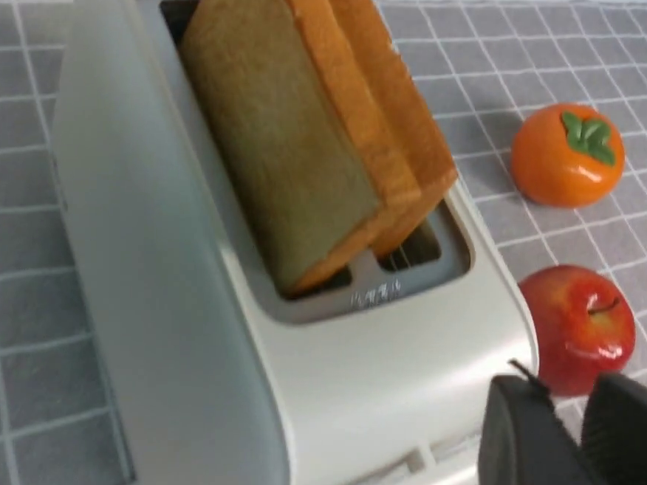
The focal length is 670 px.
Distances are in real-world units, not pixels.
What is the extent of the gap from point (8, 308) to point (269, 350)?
0.190 metres

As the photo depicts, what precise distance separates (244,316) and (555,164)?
1.184 feet

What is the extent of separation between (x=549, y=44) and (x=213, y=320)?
565mm

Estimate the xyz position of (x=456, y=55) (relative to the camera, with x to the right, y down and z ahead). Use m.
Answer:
(0.115, -0.162, 0.588)

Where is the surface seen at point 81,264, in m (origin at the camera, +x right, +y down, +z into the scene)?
(-0.117, 0.011, 0.319)

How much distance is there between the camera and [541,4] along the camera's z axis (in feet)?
2.279

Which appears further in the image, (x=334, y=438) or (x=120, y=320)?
(x=120, y=320)

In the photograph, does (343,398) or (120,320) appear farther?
(120,320)

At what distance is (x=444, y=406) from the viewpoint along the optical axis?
21.5cm

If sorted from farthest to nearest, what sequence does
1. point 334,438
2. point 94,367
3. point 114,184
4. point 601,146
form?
point 601,146 → point 94,367 → point 114,184 → point 334,438

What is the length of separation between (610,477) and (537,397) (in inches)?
0.63

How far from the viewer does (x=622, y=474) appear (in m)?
0.100

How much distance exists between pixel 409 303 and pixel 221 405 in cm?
7.0

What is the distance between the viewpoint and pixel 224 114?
0.222 m

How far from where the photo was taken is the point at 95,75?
0.852ft

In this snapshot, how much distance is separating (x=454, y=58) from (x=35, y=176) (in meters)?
0.369

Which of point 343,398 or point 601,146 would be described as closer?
point 343,398

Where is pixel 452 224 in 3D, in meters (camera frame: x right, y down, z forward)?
(0.047, -0.006, 0.247)

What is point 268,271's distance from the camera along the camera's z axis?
0.695 ft

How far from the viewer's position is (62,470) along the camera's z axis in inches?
11.73

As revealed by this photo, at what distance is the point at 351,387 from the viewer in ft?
0.663

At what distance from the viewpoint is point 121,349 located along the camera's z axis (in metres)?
0.286

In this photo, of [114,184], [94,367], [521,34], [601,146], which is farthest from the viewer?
[521,34]
